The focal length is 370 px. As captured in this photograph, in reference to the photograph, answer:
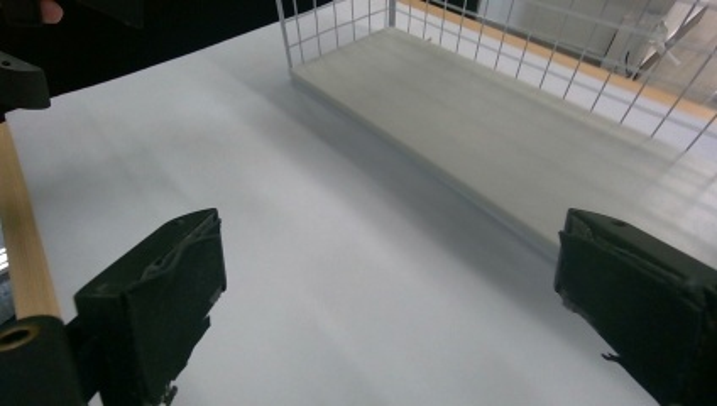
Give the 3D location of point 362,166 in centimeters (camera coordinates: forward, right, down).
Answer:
(31.4, 0.4, -3.1)

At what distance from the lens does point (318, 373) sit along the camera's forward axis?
0.21 m

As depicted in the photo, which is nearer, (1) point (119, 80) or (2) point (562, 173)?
(2) point (562, 173)

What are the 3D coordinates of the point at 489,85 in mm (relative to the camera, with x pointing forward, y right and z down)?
(361, 130, -115)

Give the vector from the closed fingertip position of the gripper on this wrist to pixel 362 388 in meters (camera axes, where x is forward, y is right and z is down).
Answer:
(0.090, -0.006, 0.096)

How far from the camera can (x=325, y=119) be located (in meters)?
0.36

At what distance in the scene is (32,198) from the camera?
30.8 centimetres

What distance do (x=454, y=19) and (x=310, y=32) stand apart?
18.9 cm

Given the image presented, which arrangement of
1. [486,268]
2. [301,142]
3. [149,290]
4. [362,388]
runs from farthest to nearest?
[301,142], [486,268], [362,388], [149,290]

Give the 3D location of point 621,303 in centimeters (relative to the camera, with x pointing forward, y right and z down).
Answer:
(7.2, 5.2, 2.0)

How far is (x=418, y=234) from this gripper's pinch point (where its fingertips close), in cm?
15.9

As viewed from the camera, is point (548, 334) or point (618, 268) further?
point (548, 334)

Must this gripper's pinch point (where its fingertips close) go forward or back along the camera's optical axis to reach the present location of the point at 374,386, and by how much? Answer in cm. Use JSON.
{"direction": "forward", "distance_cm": 9.0}

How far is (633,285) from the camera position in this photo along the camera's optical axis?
70 millimetres

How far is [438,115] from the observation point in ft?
1.09

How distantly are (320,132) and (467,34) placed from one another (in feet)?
0.79

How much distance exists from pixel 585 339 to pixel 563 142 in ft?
0.52

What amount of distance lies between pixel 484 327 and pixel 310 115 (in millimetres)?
249

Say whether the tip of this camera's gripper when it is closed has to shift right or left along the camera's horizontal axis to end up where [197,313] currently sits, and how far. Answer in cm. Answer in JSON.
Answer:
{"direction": "left", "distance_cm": 4.3}

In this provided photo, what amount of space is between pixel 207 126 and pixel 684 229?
39.5 cm

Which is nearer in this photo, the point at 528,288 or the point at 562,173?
the point at 528,288

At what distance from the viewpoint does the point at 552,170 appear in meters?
0.28

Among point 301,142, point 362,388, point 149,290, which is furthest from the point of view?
point 301,142

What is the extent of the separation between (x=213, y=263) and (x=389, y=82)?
1.072 feet

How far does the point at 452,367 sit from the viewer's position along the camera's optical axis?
0.21 m

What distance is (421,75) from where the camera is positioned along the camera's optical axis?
38.0 cm

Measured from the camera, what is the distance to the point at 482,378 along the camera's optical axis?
0.20 m
